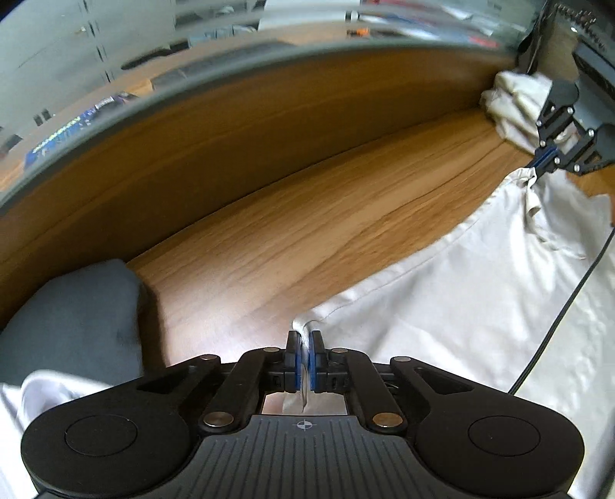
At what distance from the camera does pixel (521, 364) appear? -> 20.4 cm.
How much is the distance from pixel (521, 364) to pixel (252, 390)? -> 26.0 cm.
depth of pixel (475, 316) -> 22.8 cm.
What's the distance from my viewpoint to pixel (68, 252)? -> 20.2 cm.
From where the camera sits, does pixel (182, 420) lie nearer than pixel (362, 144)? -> Yes.
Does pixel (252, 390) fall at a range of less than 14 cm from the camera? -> Yes.
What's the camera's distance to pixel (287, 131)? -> 27.5 cm.
